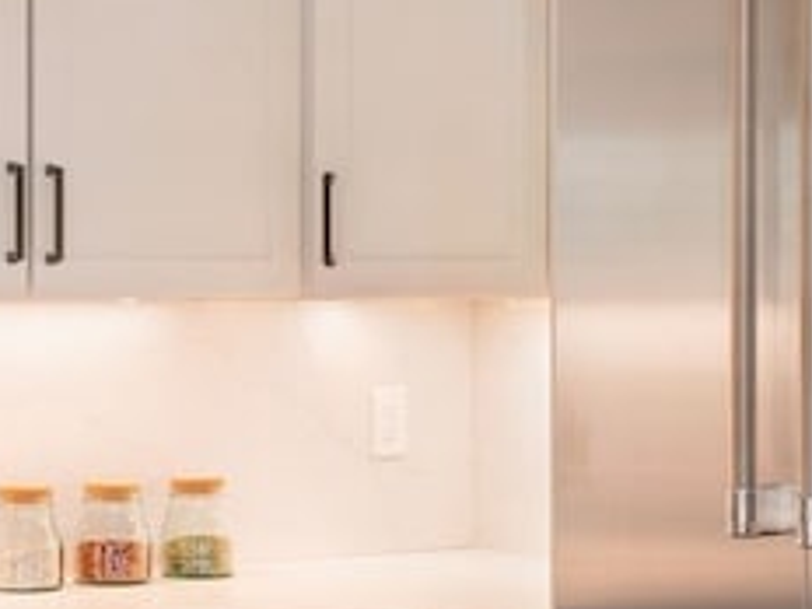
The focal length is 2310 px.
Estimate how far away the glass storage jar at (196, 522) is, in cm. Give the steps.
Opposite edges: (197, 476), (198, 580)
True size ≈ 16.5 cm
Size in pixels = √((198 − 197)² + (580 − 476)²) = 104 px
Depth = focal length × true size / size in pixels = 2310 × 16.5 / 104 = 366.5 cm
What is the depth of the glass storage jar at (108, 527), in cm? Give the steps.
Opposite edges: (114, 481), (113, 587)
True size ≈ 16.2 cm
Size in pixels = √((114 − 113)² + (587 − 481)²) = 106 px
Depth = focal length × true size / size in pixels = 2310 × 16.2 / 106 = 353.0 cm
